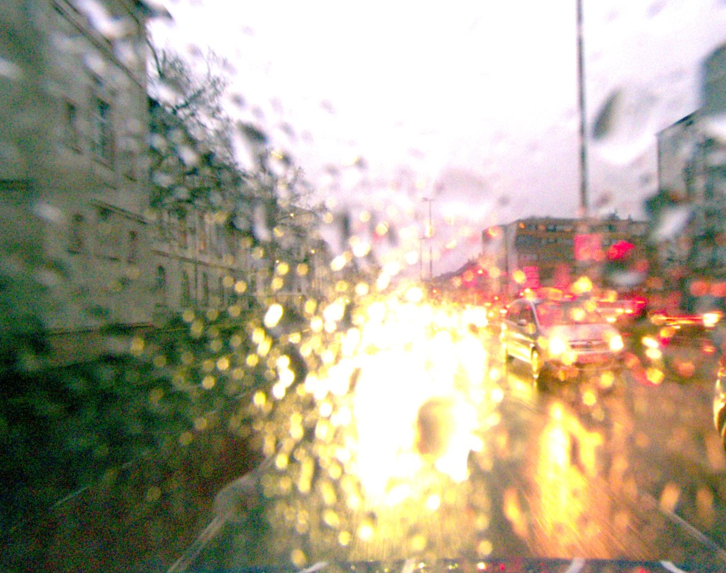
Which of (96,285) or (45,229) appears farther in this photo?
(96,285)

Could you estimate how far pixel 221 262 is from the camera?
40725 millimetres

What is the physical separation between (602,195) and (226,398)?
11.1 meters

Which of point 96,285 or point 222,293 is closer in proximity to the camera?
point 96,285

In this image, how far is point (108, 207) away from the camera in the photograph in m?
16.7

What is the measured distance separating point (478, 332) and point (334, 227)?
2060 cm

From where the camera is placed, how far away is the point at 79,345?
1481cm

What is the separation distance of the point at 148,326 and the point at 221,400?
1037cm

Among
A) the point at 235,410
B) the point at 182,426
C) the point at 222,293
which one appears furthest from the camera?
the point at 222,293

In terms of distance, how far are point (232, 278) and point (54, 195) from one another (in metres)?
28.7

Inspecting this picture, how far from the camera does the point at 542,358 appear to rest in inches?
368

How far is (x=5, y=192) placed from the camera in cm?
1367

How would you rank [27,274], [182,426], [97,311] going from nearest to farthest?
[182,426] < [27,274] < [97,311]

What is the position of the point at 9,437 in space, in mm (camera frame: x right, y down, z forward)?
(-5089, 2246, 7808)

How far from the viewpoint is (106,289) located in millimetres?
16337

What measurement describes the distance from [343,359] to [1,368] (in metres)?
8.26

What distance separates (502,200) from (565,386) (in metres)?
6.85

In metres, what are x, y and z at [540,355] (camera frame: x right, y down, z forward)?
(3.58, 1.36, 9.46)

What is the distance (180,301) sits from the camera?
106ft

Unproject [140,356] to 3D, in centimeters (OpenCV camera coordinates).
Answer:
(-737, 243, 1772)

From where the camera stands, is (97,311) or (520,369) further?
(97,311)

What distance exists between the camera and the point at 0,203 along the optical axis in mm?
13706

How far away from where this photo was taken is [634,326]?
13173mm
